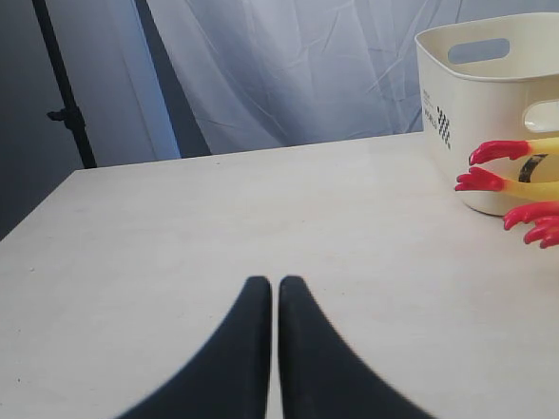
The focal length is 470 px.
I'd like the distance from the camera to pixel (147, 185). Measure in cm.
The depth is 65.7 cm.

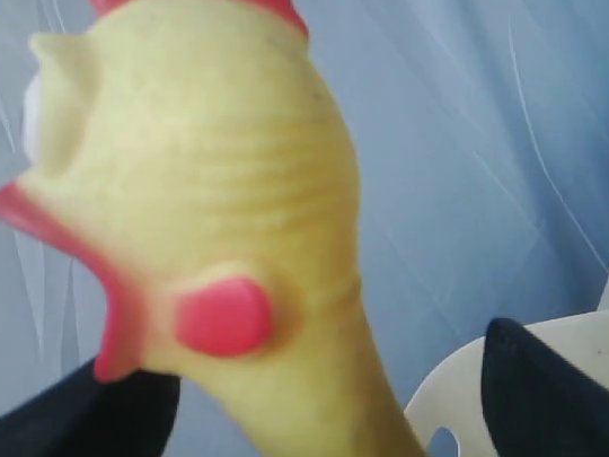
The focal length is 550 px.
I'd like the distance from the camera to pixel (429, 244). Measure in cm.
The depth is 62.3 cm.

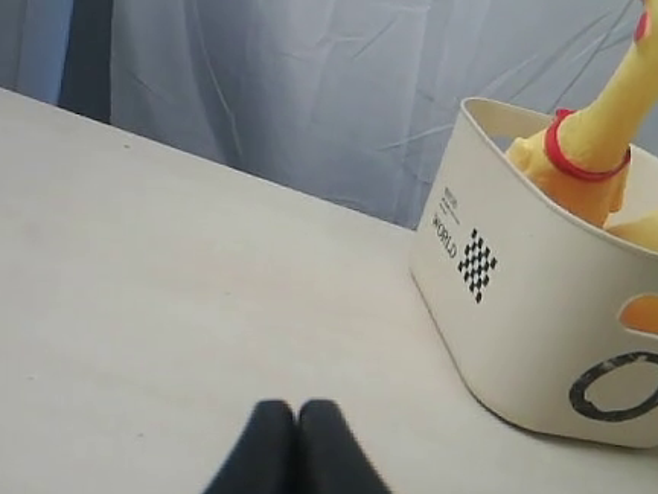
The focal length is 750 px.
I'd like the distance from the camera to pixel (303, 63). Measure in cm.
The depth is 82.7 cm.

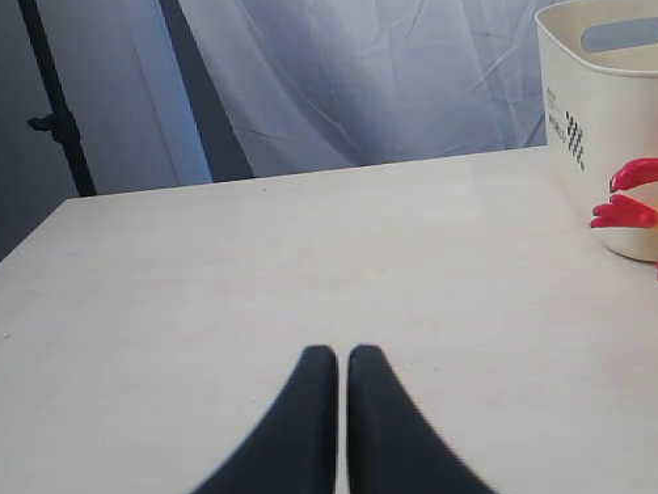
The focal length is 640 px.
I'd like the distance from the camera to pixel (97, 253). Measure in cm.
The depth is 62.4 cm.

